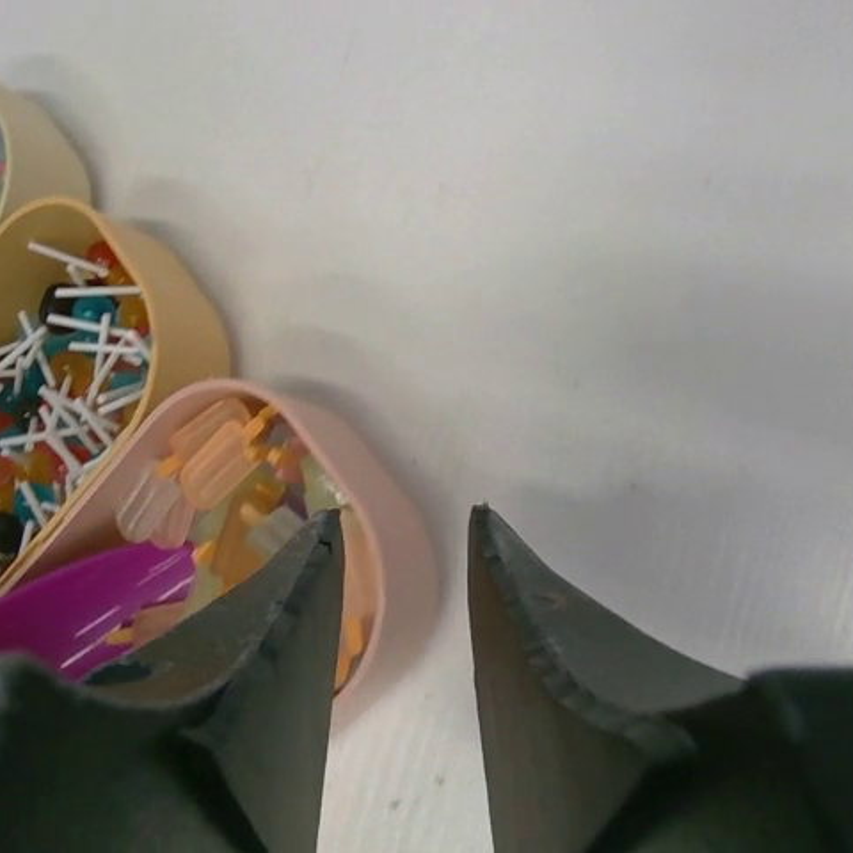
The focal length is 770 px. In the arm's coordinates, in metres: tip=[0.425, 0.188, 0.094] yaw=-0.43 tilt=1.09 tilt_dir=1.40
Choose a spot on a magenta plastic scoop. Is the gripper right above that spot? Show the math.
Magenta plastic scoop: pixel (52, 621)
Where the gripper would land: (526, 531)
Offset right in the picture ≈ -0.140 m
Offset up in the picture ≈ -0.026 m
Picture right, in the arm's axes = (cos(yaw), sin(yaw)) = (cos(-0.43), sin(-0.43)) = (0.909, -0.417)
Picture up, in the arm's axes = (-sin(yaw), cos(yaw)) = (0.417, 0.909)
Move = offset right × picture right + offset up × picture up = -0.140 × (0.909, -0.417) + (-0.026) × (0.417, 0.909) = (-0.138, 0.035) m
Target = tip + move = (0.425, 0.188) + (-0.138, 0.035) = (0.287, 0.223) m
Length of the move = √((-0.138)² + 0.035²) = 0.142 m
Lined up (within 0.02 m)? 0.142 ≥ 0.02, so no
